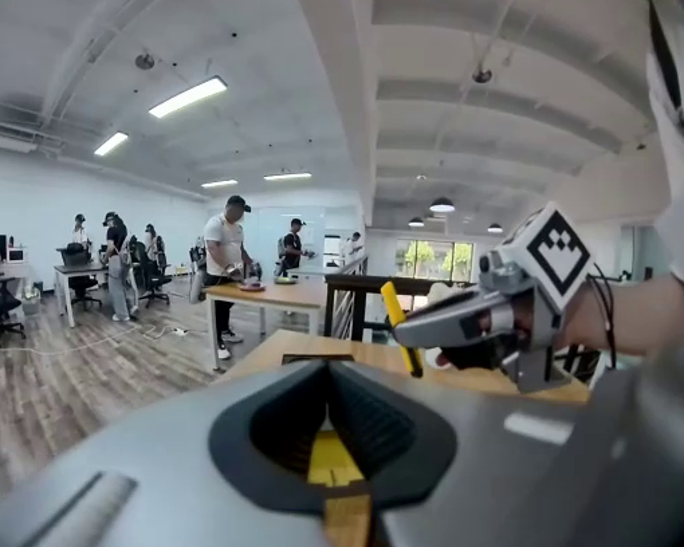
What distance is the spot at pixel [184, 111] from the camera at? Answer: About 244 centimeters.
Report the depth value at the spot at pixel [329, 300]. Answer: Looks like 103 centimeters.
Is the distance from the camera to the spot at pixel [319, 74] greater than the distance to the spot at pixel [365, 134]? Answer yes or no. Answer: Yes
distance camera the spot at pixel [327, 145] Answer: About 431 centimeters.
Check whether the distance from the camera to the spot at pixel [462, 191] exceeds 1000 centimeters. Answer yes or no. Answer: No
How far are the spot at pixel [365, 134] and the spot at pixel [319, 74] from each other? Answer: It's about 187 centimeters.
What distance separates the spot at pixel [275, 321] from the camera? Answer: The spot at pixel [275, 321] sits about 299 centimeters away.
Find the distance between the spot at pixel [184, 111] and the spot at pixel [329, 300]. Answer: Estimated: 445 centimeters.
